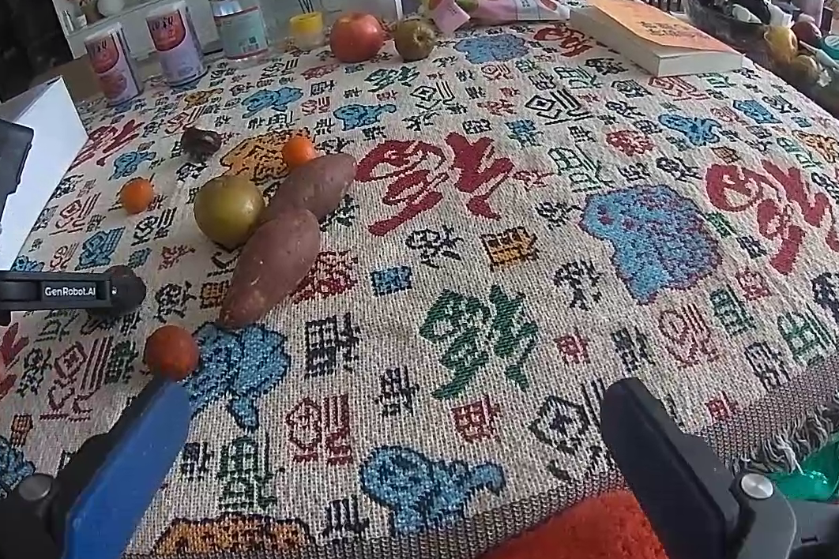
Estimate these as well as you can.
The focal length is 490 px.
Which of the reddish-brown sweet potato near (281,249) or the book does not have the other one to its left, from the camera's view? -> The reddish-brown sweet potato.
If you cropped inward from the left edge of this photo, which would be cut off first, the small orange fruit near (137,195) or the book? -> The small orange fruit.
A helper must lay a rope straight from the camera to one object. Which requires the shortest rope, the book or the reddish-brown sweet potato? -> The reddish-brown sweet potato.
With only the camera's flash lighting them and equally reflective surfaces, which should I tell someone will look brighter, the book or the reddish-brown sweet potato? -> The reddish-brown sweet potato.
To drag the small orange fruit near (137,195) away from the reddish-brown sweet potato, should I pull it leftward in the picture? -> Yes.
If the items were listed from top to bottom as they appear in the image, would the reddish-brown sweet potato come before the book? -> No.
